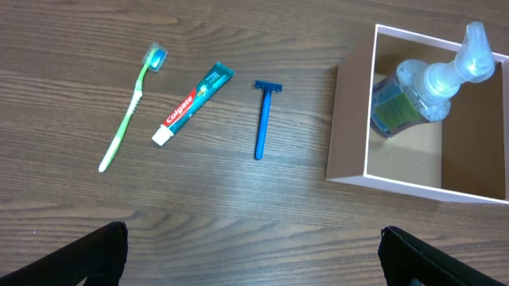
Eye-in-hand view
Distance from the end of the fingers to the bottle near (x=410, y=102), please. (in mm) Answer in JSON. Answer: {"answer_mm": 286}
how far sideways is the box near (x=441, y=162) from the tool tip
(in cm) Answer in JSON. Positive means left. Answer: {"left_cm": -28.9}
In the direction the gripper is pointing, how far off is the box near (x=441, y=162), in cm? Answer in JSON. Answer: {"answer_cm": 27.5}
